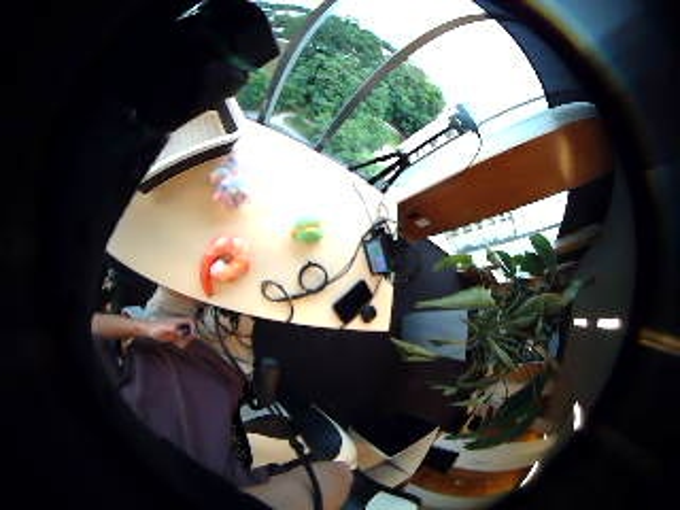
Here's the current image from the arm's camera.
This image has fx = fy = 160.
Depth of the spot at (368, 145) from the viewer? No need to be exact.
About 122 cm
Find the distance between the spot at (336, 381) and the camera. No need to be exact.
About 116 cm
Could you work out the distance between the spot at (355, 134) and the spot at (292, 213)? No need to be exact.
About 107 cm
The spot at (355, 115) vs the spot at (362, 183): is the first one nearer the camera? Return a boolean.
False
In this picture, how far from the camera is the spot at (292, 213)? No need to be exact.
About 46 cm
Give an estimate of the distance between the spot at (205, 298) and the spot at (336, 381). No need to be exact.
About 142 cm
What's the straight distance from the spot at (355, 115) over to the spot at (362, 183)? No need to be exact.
About 76 cm
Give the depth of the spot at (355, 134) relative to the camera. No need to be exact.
About 113 cm
